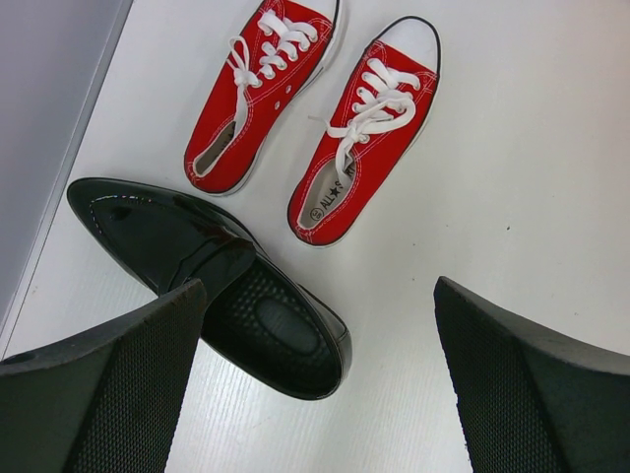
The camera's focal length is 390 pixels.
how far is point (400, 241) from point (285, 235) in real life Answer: 11.6 cm
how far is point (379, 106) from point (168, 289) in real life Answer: 24.1 cm
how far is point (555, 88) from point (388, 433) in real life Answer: 40.2 cm
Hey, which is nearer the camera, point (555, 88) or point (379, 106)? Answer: point (379, 106)
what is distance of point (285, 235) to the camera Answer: 39.1 cm
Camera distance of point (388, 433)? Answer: 37.4 cm
